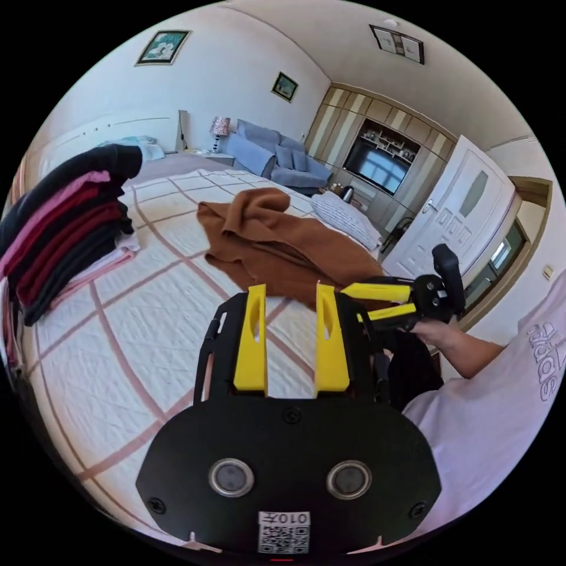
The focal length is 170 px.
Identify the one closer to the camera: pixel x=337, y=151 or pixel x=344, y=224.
Pixel x=344, y=224.
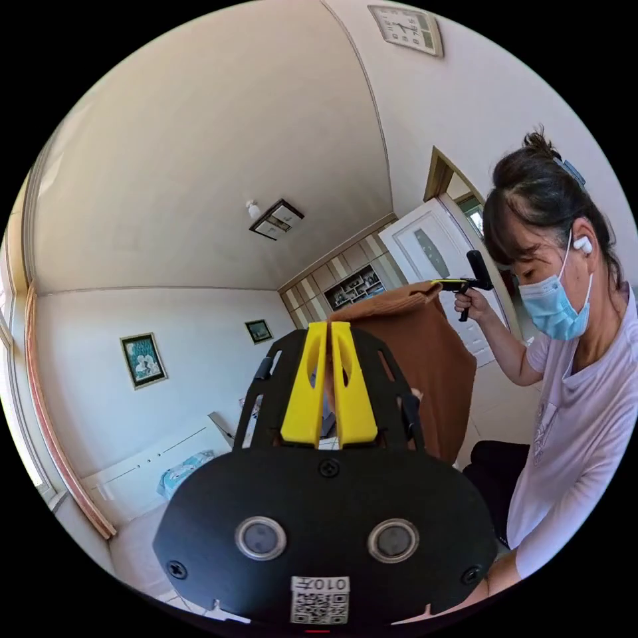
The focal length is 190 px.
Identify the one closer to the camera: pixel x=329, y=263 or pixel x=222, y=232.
Pixel x=222, y=232.
